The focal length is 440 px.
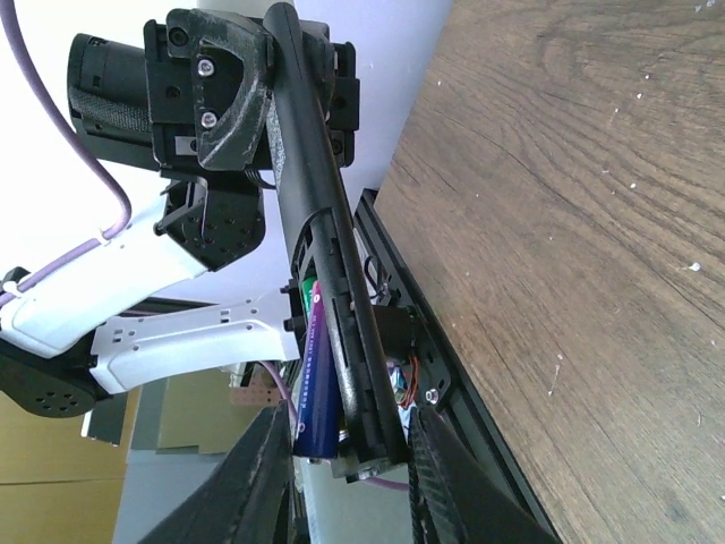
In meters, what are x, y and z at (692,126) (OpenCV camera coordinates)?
(0.197, -0.086, 0.259)

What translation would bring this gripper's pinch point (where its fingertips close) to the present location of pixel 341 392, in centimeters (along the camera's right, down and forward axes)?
(-0.6, -0.8, 0.2)

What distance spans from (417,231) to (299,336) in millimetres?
209

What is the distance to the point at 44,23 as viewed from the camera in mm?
498

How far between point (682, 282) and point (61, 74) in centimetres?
66.0

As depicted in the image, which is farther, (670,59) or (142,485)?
(142,485)

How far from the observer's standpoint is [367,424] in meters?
0.09

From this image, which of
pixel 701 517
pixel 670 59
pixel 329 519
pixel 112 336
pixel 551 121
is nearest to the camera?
pixel 701 517

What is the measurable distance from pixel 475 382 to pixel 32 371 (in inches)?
15.38

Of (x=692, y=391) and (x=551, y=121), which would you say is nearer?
(x=692, y=391)

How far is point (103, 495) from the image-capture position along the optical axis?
300.0cm

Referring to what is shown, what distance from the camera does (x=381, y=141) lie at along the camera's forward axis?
2.296 feet

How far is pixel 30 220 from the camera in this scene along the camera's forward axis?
0.63m

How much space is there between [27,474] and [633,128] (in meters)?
3.66

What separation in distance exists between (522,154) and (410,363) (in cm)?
24.7

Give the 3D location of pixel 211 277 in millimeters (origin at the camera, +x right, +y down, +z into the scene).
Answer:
(-262, 9, 775)

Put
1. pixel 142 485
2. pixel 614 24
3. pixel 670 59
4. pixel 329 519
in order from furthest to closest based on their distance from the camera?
pixel 142 485, pixel 329 519, pixel 614 24, pixel 670 59

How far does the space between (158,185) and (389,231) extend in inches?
12.73

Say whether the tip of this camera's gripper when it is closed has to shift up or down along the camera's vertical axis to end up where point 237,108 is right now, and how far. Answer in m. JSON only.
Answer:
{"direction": "up", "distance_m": 0.094}

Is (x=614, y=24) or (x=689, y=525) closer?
(x=689, y=525)

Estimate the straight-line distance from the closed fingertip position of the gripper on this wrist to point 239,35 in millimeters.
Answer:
136

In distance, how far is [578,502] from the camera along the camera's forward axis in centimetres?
29.4

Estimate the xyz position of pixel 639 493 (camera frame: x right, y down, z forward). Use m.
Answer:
(0.165, 0.131, 0.258)

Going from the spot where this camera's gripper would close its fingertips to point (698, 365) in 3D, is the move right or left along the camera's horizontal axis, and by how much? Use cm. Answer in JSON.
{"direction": "right", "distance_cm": 18.3}

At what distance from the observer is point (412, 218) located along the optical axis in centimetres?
56.9

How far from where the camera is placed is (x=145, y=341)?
1.371ft

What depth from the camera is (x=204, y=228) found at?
1.046ft
